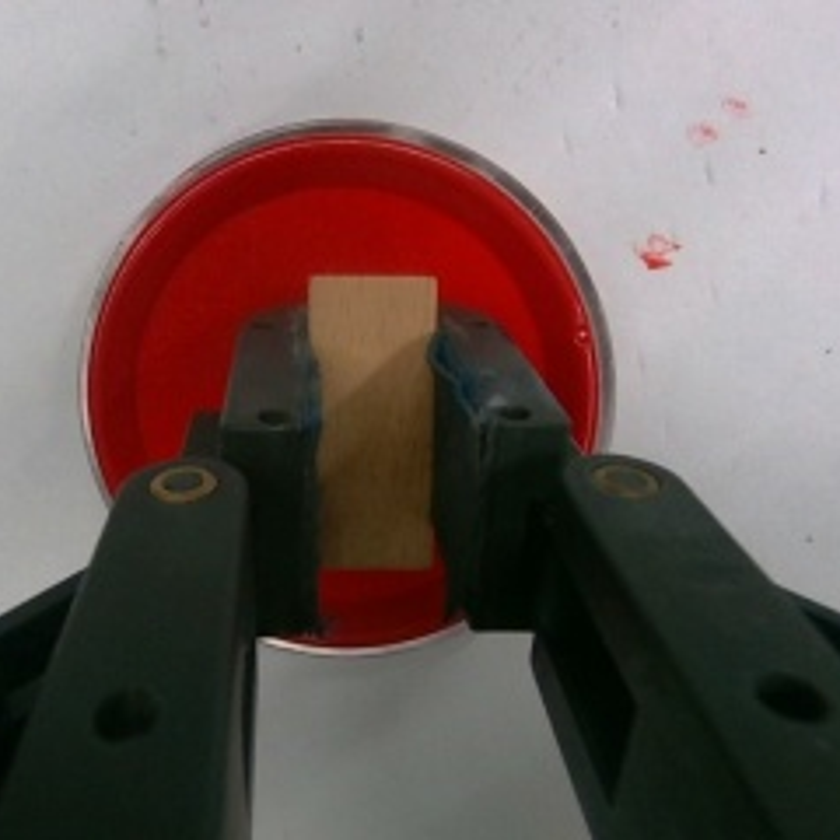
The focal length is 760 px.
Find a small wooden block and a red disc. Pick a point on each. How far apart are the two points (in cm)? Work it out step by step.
Small wooden block: pixel (372, 313), depth ≈ 9.6 cm
Red disc: pixel (327, 201), depth ≈ 11.0 cm
Difference across the image ≈ 1.9 cm
Depth difference = 11.0 - 9.6 = 1.4 cm
Straight-line distance = √(difference across the image² + depth difference²) = √(1.9² + 1.4²) = 2.4 cm
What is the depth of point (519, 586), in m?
0.084
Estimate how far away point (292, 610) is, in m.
0.083
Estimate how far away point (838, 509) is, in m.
0.118
